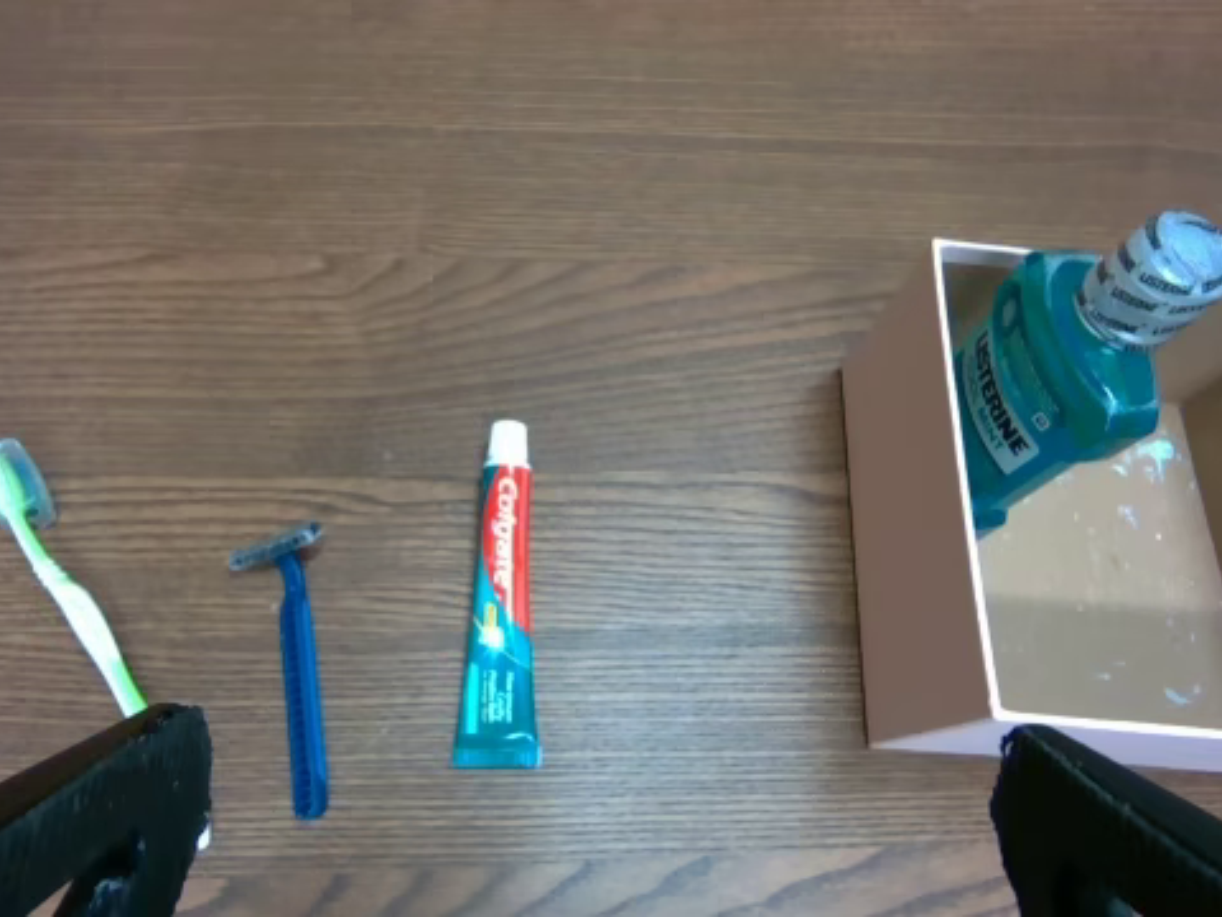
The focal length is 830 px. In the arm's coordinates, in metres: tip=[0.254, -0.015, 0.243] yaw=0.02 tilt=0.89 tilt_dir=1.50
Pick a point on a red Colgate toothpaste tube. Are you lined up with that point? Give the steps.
Red Colgate toothpaste tube: pixel (497, 739)
Going straight down, the gripper lands at: (526, 812)
Offset right in the picture: about -0.012 m
Offset up in the picture: about 0.026 m
Picture right, in the arm's axes = (cos(yaw), sin(yaw)) = (cos(0.02), sin(0.02)) = (1.000, 0.020)
Picture up, in the arm's axes = (-sin(yaw), cos(yaw)) = (-0.020, 1.000)
Move = offset right * picture right + offset up * picture up = -0.012 * (1.000, 0.020) + 0.026 * (-0.020, 1.000) = (-0.013, 0.026) m
Goal = tip + move = (0.254, -0.015) + (-0.013, 0.026) = (0.241, 0.011) m
Distance to move = sqrt((-0.013)^2 + 0.026^2) = 0.029 m
Lined up (within 0.02 m)? 0.029 >= 0.02, so no
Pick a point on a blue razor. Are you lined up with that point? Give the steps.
Blue razor: pixel (276, 551)
Going straight down, the gripper lands at: (526, 812)
Offset right in the picture: about -0.109 m
Offset up in the picture: about 0.100 m
Picture right, in the arm's axes = (cos(yaw), sin(yaw)) = (cos(0.02), sin(0.02)) = (1.000, 0.020)
Picture up, in the arm's axes = (-sin(yaw), cos(yaw)) = (-0.020, 1.000)
Move = offset right * picture right + offset up * picture up = -0.109 * (1.000, 0.020) + 0.100 * (-0.020, 1.000) = (-0.111, 0.098) m
Goal = tip + move = (0.254, -0.015) + (-0.111, 0.098) = (0.143, 0.083) m
Distance to move = sqrt((-0.111)^2 + 0.098^2) = 0.148 m
Lined up (within 0.02 m)? 0.148 >= 0.02, so no
